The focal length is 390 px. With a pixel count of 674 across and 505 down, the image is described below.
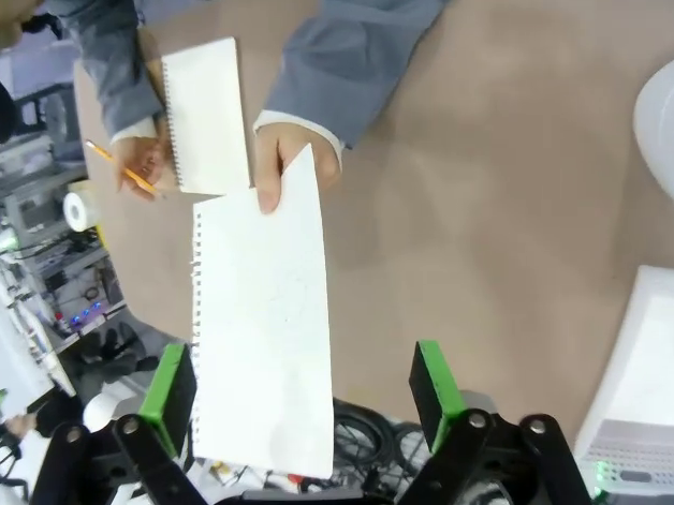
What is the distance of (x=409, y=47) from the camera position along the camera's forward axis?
1.035 feet

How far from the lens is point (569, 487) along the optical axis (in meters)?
0.066

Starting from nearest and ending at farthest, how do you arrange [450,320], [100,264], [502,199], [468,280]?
[502,199]
[468,280]
[450,320]
[100,264]

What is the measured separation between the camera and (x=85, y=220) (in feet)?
5.515

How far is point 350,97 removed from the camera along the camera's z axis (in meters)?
0.303

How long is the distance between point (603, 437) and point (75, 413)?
288.3cm

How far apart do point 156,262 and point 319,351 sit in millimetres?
555

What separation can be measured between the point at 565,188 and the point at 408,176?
159mm

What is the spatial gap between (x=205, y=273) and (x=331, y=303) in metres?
0.241

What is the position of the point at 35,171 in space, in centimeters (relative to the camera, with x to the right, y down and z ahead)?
(-193.4, -53.4, 193.6)

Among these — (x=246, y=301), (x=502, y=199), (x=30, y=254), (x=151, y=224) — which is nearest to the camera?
(x=246, y=301)

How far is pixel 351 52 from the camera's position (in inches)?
11.81

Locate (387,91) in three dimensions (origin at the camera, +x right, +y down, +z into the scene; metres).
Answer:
(0.045, -0.143, 0.326)

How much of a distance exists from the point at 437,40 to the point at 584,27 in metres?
0.140

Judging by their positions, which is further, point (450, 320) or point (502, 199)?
point (450, 320)

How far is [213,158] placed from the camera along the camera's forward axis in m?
0.503

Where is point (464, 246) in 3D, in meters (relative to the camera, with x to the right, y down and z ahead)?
(0.133, -0.007, 0.394)

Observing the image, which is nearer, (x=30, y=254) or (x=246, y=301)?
(x=246, y=301)

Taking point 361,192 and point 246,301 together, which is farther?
point 361,192

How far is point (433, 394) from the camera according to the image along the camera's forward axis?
0.361 ft

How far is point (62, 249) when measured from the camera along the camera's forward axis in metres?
2.046

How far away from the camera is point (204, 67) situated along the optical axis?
44.6 cm

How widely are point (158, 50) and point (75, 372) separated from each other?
2.419 m
